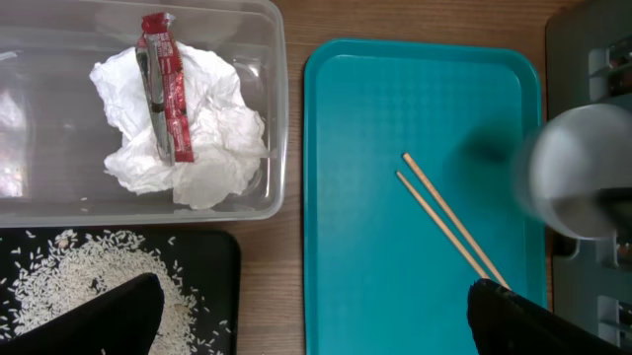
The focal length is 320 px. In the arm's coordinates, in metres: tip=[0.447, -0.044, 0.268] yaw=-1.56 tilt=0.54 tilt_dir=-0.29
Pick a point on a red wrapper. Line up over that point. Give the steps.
Red wrapper: pixel (156, 35)
Going straight down, the gripper lands at: (274, 221)
Error right in the image ≈ -0.097 m
Error up in the image ≈ 0.153 m
Image right, in the arm's axes = (cos(yaw), sin(yaw)) = (cos(-1.56), sin(-1.56)) = (0.011, -1.000)
Image up, in the arm's axes = (-sin(yaw), cos(yaw)) = (1.000, 0.011)
Move = error right · image right + error up · image up = -0.097 · (0.011, -1.000) + 0.153 · (1.000, 0.011) = (0.152, 0.099) m
New position = tip + move = (0.447, -0.044) + (0.152, 0.099) = (0.599, 0.055) m
Length of the move = √(0.152² + 0.099²) = 0.181 m
Lined up before moving (within 0.02 m)? 0.181 ≥ 0.02, so no
